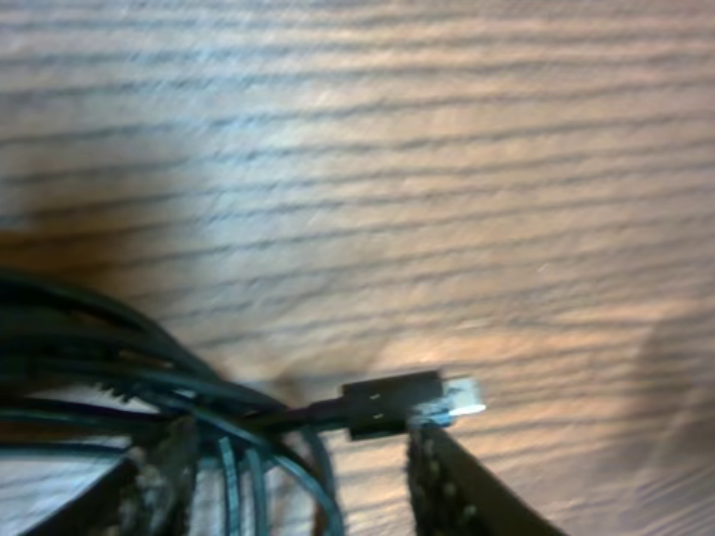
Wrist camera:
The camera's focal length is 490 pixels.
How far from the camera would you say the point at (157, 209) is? 4.2 inches
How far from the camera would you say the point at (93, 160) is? 3.9 inches
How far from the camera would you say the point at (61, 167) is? 3.8 inches
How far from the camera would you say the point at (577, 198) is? 6.4 inches
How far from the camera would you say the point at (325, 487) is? 5.1 inches
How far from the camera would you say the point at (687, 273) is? 7.6 inches
